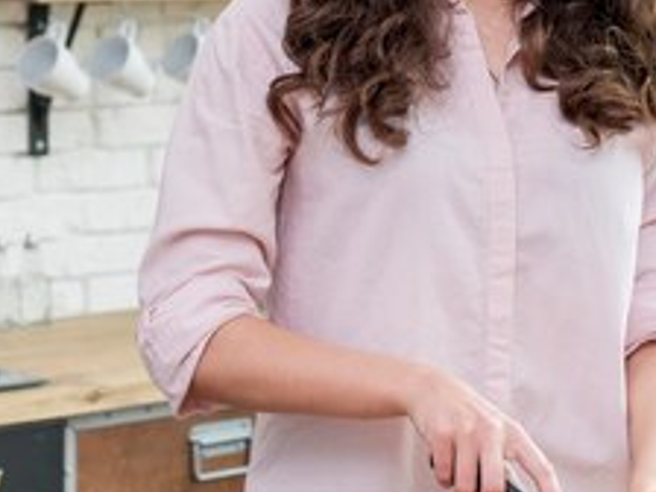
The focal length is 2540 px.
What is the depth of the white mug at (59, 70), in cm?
430.5
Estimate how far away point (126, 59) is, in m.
4.414
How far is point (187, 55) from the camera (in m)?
4.531
